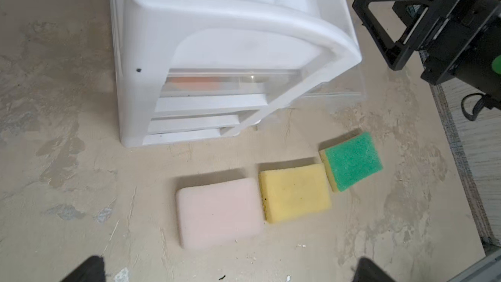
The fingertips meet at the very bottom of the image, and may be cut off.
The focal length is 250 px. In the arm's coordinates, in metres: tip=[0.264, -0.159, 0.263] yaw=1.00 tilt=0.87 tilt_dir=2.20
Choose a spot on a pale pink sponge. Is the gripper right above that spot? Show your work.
Pale pink sponge: at (220, 210)
Spot straight below the gripper: (153, 234)
Offset right in the picture ≈ 0.085 m
Offset up in the picture ≈ 0.027 m
Picture right, in the arm's axes = (cos(yaw), sin(yaw)) = (cos(1.00), sin(1.00)) = (0.540, 0.841)
Picture up, in the arm's axes = (-sin(yaw), cos(yaw)) = (-0.841, 0.540)
Move = offset right × picture right + offset up × picture up = 0.085 × (0.540, 0.841) + 0.027 × (-0.841, 0.540) = (0.023, 0.086) m
Goal = tip + move = (0.264, -0.159) + (0.023, 0.086) = (0.287, -0.073) m
Length of the move = √(0.023² + 0.086²) = 0.089 m
Lined up (within 0.02 m)? 0.089 ≥ 0.02, so no
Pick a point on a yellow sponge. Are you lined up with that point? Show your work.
Yellow sponge: at (296, 189)
Spot straight below the gripper: (153, 234)
Offset right in the picture ≈ 0.200 m
Offset up in the picture ≈ 0.056 m
Picture right, in the arm's axes = (cos(yaw), sin(yaw)) = (cos(1.00), sin(1.00)) = (0.540, 0.841)
Picture up, in the arm's axes = (-sin(yaw), cos(yaw)) = (-0.841, 0.540)
Move = offset right × picture right + offset up × picture up = 0.200 × (0.540, 0.841) + 0.056 × (-0.841, 0.540) = (0.061, 0.198) m
Goal = tip + move = (0.264, -0.159) + (0.061, 0.198) = (0.325, 0.039) m
Length of the move = √(0.061² + 0.198²) = 0.207 m
Lined up (within 0.02 m)? 0.207 ≥ 0.02, so no
